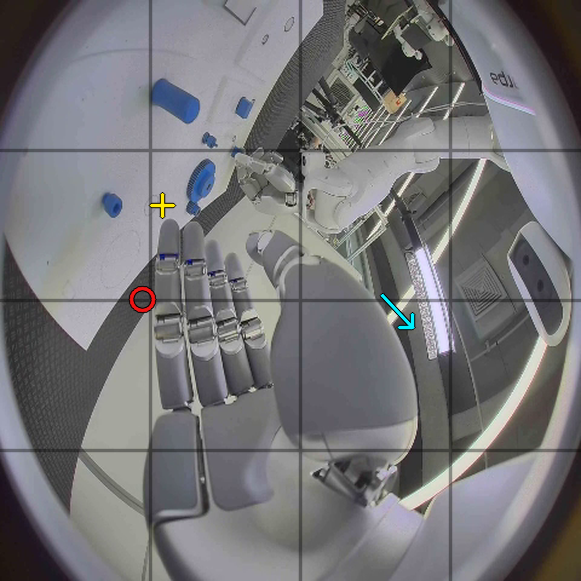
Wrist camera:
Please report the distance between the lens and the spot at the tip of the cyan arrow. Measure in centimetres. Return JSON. {"answer_cm": 167}
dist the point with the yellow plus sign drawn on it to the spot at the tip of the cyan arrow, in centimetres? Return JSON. {"answer_cm": 238}
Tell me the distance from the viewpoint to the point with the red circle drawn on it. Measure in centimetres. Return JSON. {"answer_cm": 25}
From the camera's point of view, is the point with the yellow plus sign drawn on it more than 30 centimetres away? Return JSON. {"answer": false}
